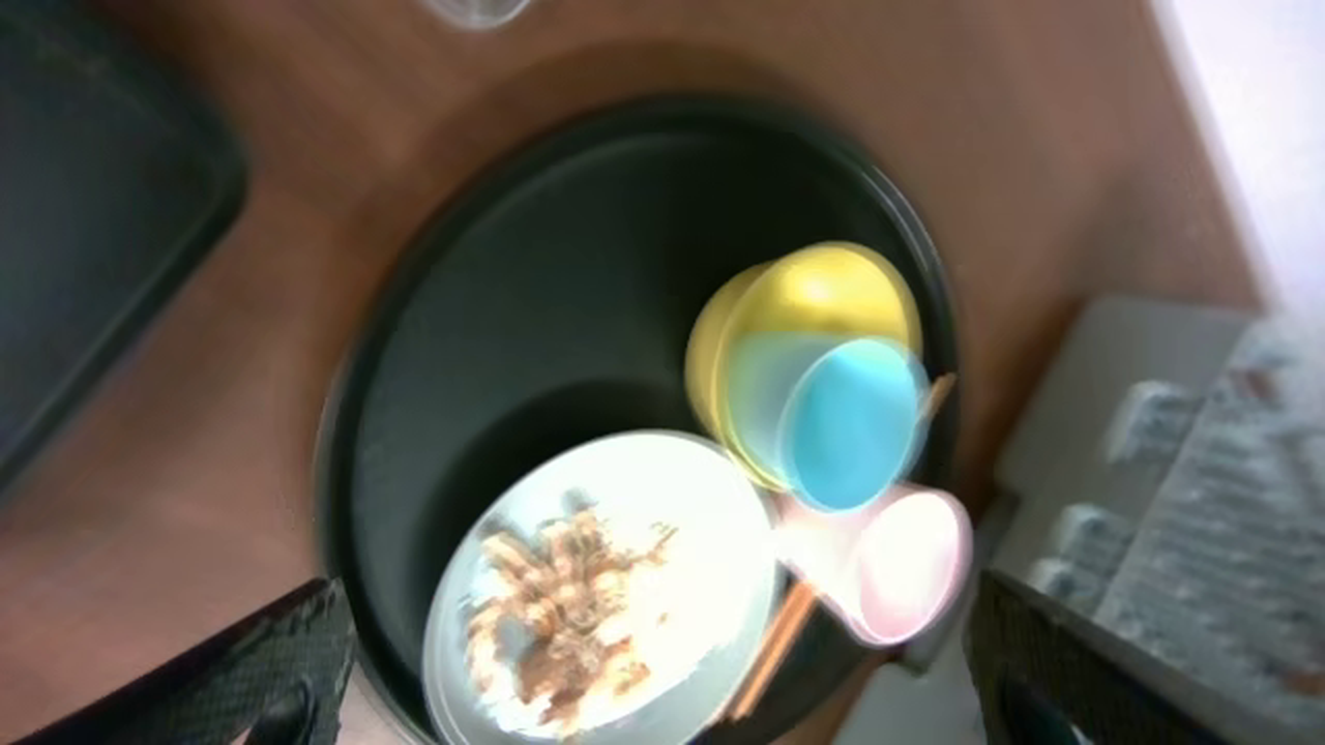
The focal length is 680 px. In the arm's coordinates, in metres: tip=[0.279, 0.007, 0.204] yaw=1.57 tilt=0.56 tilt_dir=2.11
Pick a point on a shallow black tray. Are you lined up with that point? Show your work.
Shallow black tray: at (518, 354)
Where the gripper would land: (420, 371)
Offset right in the image ≈ 0.042 m
Offset up in the image ≈ 0.004 m
Image right, in the arm's axes = (cos(yaw), sin(yaw)) = (cos(1.57), sin(1.57)) = (0.001, 1.000)
Image up, in the arm's axes = (-sin(yaw), cos(yaw)) = (-1.000, 0.001)
Move = offset right × image right + offset up × image up = 0.042 × (0.001, 1.000) + 0.004 × (-1.000, 0.001) = (-0.004, 0.042) m
Target = tip + move = (0.279, 0.007) + (-0.004, 0.042) = (0.275, 0.049) m
Length of the move = √((-0.004)² + 0.042²) = 0.042 m
Lined up (within 0.02 m)? 0.042 ≥ 0.02, so no
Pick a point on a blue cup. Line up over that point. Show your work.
Blue cup: at (825, 392)
Where the gripper would land: (420, 371)
Offset right in the image ≈ 0.163 m
Offset up in the image ≈ -0.012 m
Image right, in the arm's axes = (cos(yaw), sin(yaw)) = (cos(1.57), sin(1.57)) = (0.001, 1.000)
Image up, in the arm's axes = (-sin(yaw), cos(yaw)) = (-1.000, 0.001)
Move = offset right × image right + offset up × image up = 0.163 × (0.001, 1.000) + (-0.012) × (-1.000, 0.001) = (0.012, 0.163) m
Target = tip + move = (0.279, 0.007) + (0.012, 0.163) = (0.291, 0.170) m
Length of the move = √(0.012² + 0.163²) = 0.163 m
Already lined up (within 0.02 m)? 0.163 ≥ 0.02, so no
